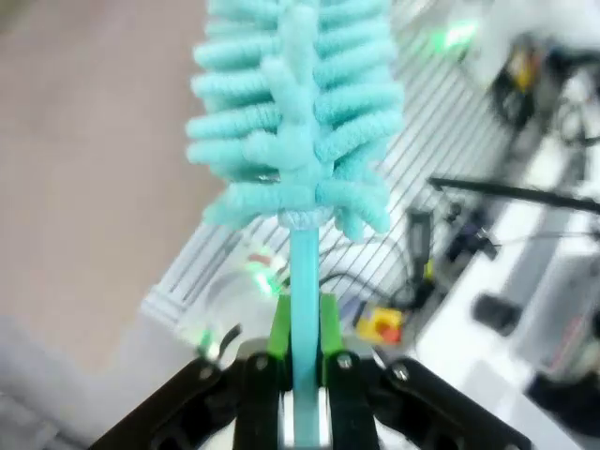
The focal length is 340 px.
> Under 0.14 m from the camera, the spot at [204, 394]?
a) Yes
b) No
a) Yes
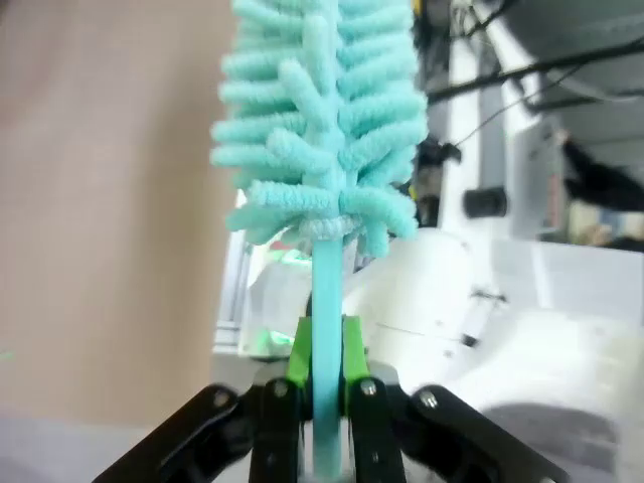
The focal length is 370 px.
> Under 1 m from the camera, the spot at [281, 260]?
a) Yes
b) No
a) Yes
